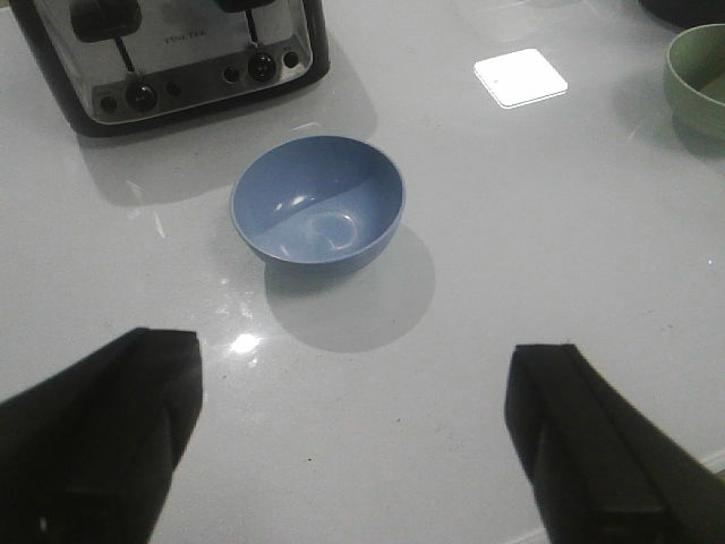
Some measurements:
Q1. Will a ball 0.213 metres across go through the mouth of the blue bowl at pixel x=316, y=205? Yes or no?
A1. no

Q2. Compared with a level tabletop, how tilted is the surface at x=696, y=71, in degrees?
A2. about 62 deg

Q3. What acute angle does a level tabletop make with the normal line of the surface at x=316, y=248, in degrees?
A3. about 83 deg

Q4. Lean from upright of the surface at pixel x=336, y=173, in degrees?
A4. about 30 deg

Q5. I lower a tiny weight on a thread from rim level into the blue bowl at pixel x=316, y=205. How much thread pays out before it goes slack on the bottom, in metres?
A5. about 0.053 metres

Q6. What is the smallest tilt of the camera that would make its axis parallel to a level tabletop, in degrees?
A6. about 54 deg

